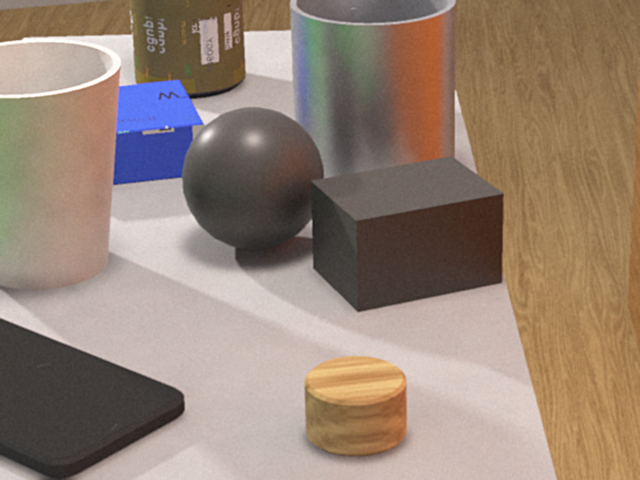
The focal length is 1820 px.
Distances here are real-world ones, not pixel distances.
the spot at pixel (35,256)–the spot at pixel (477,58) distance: 3.104 m
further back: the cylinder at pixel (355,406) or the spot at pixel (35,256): the spot at pixel (35,256)
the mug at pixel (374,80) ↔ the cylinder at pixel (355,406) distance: 0.248 m
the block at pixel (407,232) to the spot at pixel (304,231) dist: 0.100 m
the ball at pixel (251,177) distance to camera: 0.818 m
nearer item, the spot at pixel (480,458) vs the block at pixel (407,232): the spot at pixel (480,458)
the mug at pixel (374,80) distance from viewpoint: 0.874 m
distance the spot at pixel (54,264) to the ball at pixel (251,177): 0.097 m
